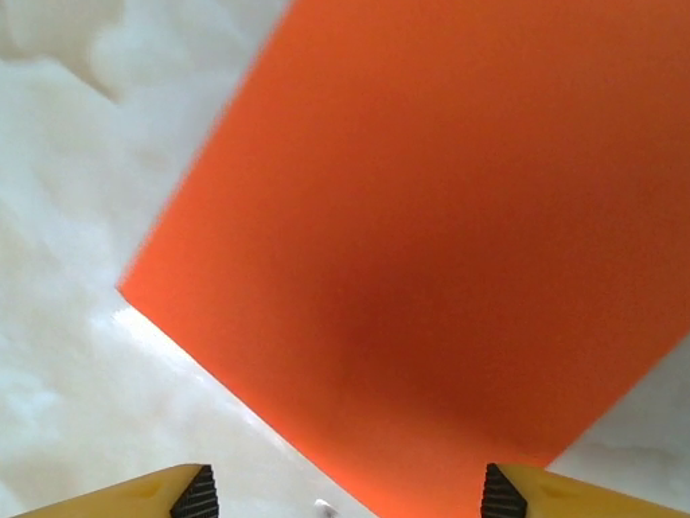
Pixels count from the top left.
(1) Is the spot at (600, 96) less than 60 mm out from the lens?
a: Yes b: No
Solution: b
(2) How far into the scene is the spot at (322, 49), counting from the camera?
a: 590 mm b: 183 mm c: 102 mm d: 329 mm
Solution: c
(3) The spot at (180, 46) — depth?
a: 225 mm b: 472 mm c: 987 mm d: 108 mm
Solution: d
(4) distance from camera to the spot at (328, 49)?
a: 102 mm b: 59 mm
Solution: a
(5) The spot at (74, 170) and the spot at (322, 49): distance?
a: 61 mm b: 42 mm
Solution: a
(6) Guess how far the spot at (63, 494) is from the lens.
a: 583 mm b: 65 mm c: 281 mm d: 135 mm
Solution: d
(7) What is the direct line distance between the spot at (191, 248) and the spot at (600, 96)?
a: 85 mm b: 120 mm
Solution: a
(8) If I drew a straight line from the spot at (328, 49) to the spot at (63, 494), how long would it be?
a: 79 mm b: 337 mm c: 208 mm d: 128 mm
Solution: d
